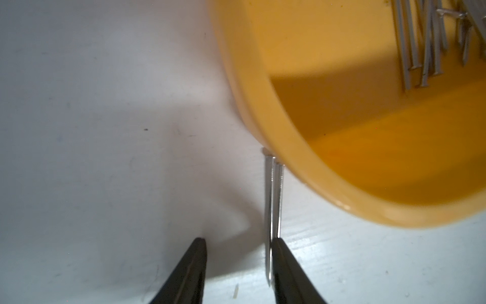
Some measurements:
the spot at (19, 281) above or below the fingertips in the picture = below
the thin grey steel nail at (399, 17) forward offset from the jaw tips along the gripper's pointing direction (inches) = 2.8
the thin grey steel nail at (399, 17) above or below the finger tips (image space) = above
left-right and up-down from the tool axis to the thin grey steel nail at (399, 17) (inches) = right by 4.0, then up by 4.3
